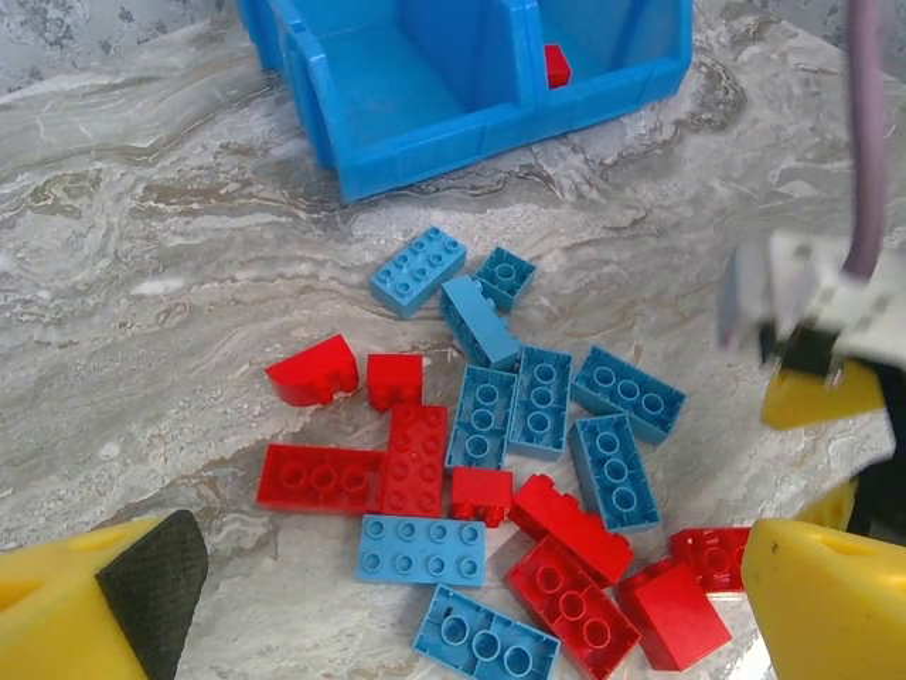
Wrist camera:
**An instruction says 'move ___ from the stud-up blue brick located at (404, 284) to reach the light blue brick located at (615, 485)' in the camera's view. Which word would make it wrong, left or right?**
Left

**If the light blue brick located at (615, 485) and the stud-up blue brick located at (404, 284) were both pushed rightward across the camera's view, which of the stud-up blue brick located at (404, 284) or the light blue brick located at (615, 485) would be in the lead?**
The light blue brick

